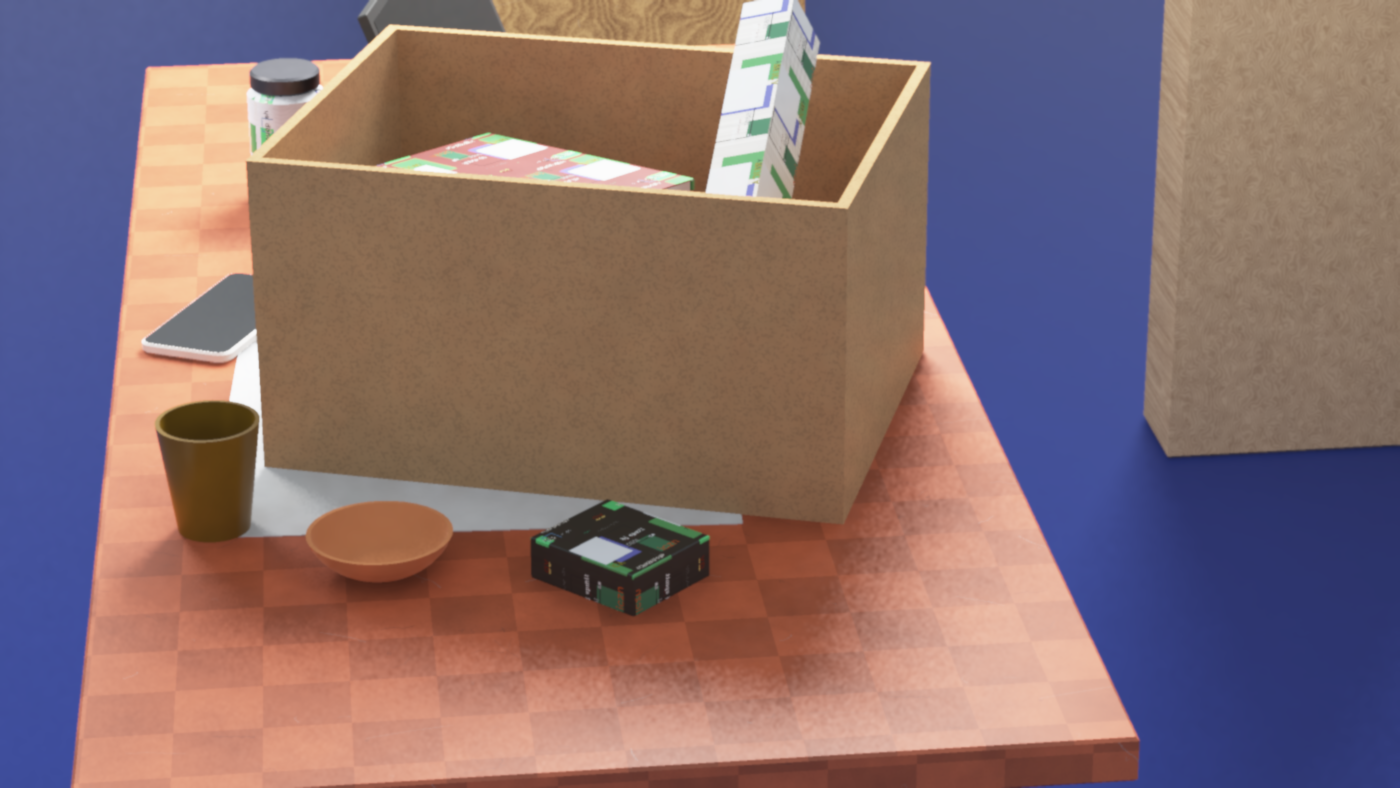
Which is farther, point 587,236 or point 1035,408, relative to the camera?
point 1035,408

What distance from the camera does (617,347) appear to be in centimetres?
223.7

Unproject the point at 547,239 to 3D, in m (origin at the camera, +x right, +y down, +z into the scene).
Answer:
(-0.098, -0.099, 2.218)

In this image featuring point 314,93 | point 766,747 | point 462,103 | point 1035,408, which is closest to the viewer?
point 766,747

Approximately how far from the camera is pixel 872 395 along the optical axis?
231.5 cm

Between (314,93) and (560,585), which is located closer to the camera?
(560,585)

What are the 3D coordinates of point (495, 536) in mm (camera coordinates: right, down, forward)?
(-133, 93, 2237)

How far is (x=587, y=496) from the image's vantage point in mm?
2286

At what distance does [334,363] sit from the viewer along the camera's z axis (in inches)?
90.20

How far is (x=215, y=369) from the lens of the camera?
2.491 m

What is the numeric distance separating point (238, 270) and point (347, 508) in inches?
19.61

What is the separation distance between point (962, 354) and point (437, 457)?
2200 millimetres

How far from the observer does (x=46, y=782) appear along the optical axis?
3.444 metres

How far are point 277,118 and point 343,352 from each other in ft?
1.695

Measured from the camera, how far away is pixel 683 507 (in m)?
2.272

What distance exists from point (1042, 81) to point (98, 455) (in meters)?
1.895

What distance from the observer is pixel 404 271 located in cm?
225.2
